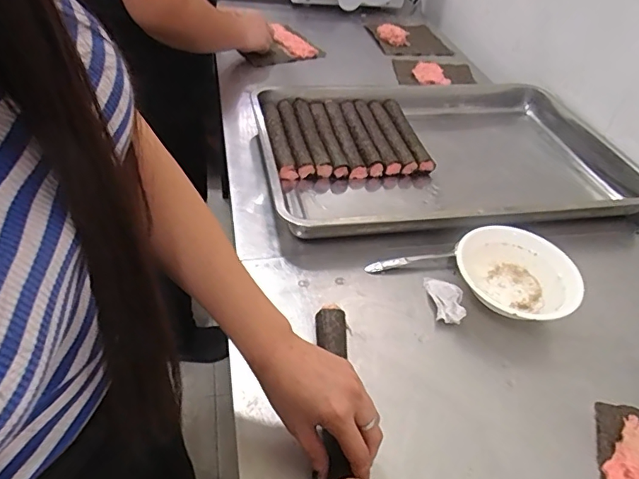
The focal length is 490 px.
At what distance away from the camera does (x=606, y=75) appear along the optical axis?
1.02 metres

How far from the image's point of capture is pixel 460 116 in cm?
96.9

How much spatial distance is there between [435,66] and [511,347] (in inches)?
28.50

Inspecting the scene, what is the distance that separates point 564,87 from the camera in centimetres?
113.8

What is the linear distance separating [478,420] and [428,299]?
0.15 meters

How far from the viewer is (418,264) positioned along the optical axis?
0.64m

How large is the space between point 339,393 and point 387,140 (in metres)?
0.52

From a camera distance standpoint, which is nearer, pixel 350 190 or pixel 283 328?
pixel 283 328

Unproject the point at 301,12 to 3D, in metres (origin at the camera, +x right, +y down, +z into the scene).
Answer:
(-0.050, -0.631, 1.348)

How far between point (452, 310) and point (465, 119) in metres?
0.54

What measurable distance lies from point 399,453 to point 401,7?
4.240 feet

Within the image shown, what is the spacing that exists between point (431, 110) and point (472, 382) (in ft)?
2.00

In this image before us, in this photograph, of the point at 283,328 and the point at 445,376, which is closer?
the point at 283,328

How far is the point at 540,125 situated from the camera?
3.063ft

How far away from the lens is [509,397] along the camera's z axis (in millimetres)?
507

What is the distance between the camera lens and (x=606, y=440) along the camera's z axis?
47.6cm

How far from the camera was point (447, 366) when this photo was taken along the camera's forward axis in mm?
525

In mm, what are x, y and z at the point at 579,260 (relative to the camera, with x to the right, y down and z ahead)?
(346, 28, 645)

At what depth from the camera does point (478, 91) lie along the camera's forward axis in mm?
988

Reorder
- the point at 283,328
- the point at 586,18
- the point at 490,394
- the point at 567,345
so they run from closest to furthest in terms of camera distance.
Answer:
the point at 283,328 → the point at 490,394 → the point at 567,345 → the point at 586,18

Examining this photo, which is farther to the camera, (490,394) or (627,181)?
(627,181)

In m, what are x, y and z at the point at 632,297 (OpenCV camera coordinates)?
(0.407, 0.075, 0.630)

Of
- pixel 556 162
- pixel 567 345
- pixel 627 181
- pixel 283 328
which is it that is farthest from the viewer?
pixel 556 162
